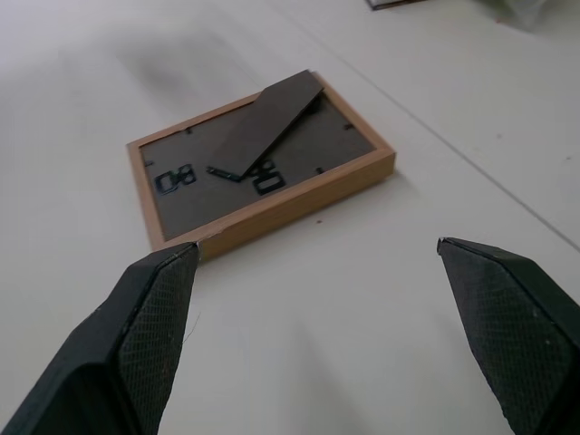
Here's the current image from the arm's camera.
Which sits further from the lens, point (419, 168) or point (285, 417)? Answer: Point (419, 168).
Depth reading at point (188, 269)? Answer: Around 3.7 inches.
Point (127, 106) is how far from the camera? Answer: Around 12.9 inches.
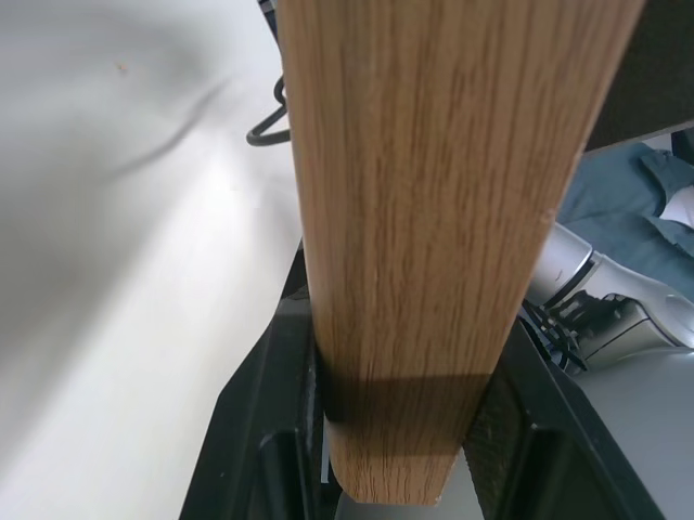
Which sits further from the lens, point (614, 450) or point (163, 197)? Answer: Point (163, 197).
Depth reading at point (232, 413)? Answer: Around 2.4 inches.
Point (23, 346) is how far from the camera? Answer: Around 6.3 inches.
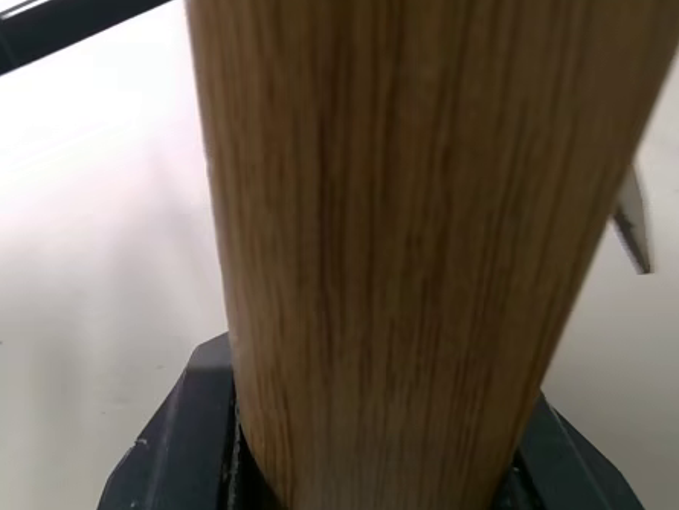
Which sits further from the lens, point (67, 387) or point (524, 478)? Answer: Point (67, 387).
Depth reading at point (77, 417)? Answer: Around 8.1 inches.
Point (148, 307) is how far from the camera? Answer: Around 9.6 inches.
